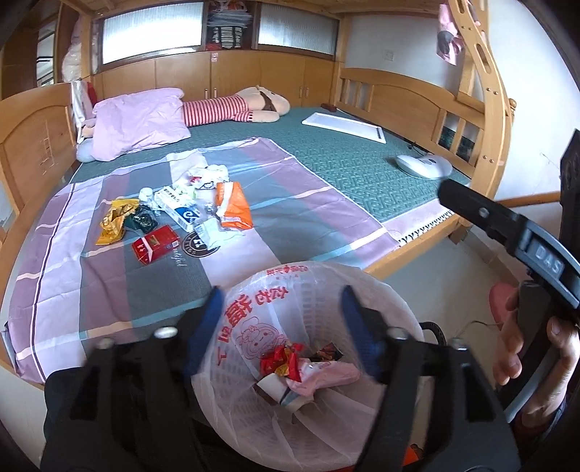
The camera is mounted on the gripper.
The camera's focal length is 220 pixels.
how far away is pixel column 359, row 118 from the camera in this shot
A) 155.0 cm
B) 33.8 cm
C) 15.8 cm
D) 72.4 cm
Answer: A)
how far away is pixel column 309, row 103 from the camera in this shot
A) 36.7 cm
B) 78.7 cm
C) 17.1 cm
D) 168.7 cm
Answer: D)
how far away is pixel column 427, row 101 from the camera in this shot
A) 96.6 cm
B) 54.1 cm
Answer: A)
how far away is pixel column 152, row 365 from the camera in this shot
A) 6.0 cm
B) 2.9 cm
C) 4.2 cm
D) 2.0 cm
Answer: A)
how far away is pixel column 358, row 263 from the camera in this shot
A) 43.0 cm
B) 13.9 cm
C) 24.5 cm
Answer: A)
